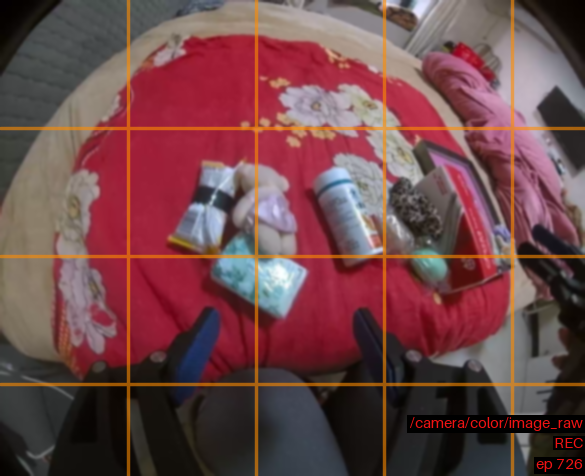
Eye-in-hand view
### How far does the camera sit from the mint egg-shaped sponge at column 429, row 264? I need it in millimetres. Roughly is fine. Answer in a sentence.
The mint egg-shaped sponge at column 429, row 264 sits 247 mm from the camera.

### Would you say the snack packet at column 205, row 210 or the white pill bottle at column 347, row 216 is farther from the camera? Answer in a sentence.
Of the snack packet at column 205, row 210 and the white pill bottle at column 347, row 216, the camera is farther from the white pill bottle.

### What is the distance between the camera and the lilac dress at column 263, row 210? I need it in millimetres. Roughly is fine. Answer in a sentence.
The scene depth at the lilac dress at column 263, row 210 is 193 mm.

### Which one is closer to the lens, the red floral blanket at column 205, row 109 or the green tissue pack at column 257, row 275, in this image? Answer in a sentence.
When the red floral blanket at column 205, row 109 and the green tissue pack at column 257, row 275 are compared by distance to the camera, the closer is the green tissue pack.

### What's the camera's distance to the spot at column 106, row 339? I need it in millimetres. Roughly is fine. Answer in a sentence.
Judging by eye, the spot at column 106, row 339 is 157 mm from the camera.

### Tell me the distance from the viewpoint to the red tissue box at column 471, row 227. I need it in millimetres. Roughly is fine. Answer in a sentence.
The scene depth at the red tissue box at column 471, row 227 is 230 mm.

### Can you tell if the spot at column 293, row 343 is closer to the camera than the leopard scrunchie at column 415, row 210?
yes

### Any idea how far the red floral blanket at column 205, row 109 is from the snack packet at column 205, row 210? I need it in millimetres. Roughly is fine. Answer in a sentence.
As the crow flies, the red floral blanket at column 205, row 109 to the snack packet at column 205, row 210 is 208 mm.

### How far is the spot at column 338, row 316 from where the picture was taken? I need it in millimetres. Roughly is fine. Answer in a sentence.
The range from the camera to the spot at column 338, row 316 is 228 mm.

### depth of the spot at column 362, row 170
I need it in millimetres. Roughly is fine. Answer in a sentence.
The spot at column 362, row 170 is at a depth of 315 mm.

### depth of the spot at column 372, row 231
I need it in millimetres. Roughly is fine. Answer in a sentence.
Measured from the camera, the spot at column 372, row 231 is 231 mm away.

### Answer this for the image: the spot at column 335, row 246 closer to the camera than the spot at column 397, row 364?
no

